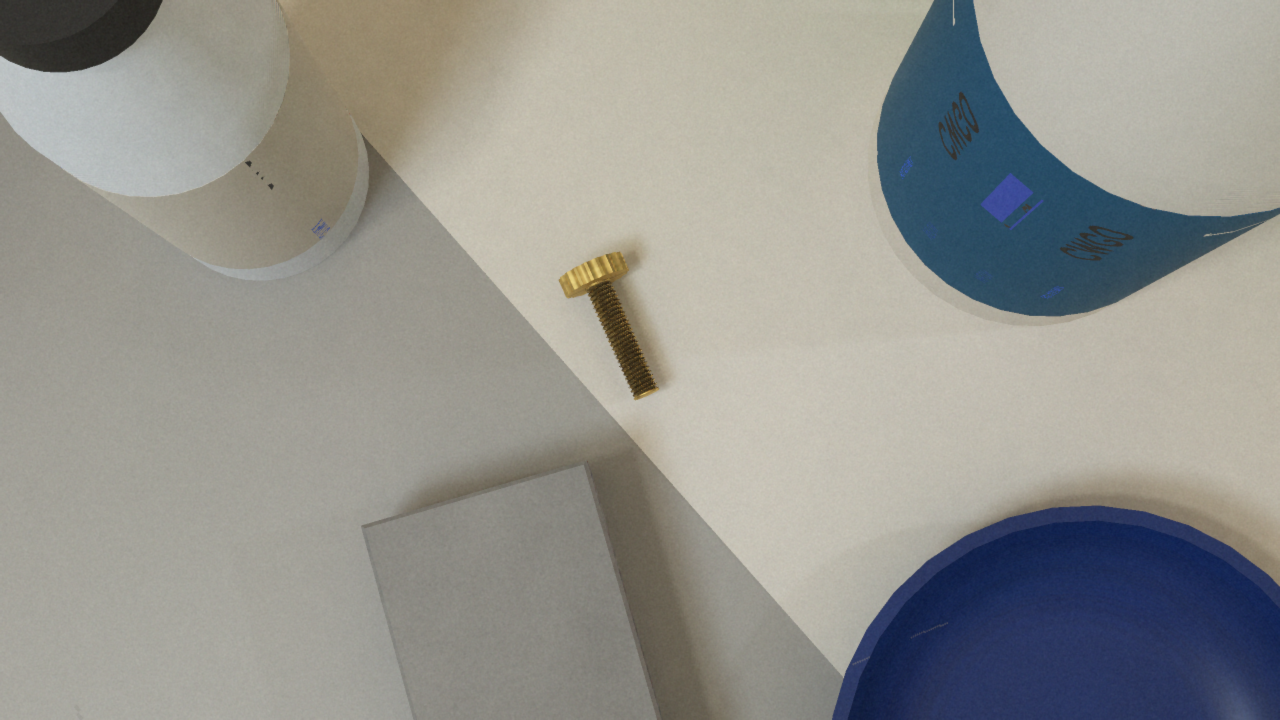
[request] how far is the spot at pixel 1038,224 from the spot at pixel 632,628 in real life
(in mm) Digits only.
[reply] 111
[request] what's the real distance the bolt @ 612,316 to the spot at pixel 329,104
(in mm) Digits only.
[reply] 74
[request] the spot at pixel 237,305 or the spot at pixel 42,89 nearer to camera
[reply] spot at pixel 42,89
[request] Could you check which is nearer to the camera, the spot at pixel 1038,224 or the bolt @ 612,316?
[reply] spot at pixel 1038,224
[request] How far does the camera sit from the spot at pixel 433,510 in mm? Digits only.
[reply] 334
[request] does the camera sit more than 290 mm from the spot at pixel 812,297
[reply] yes
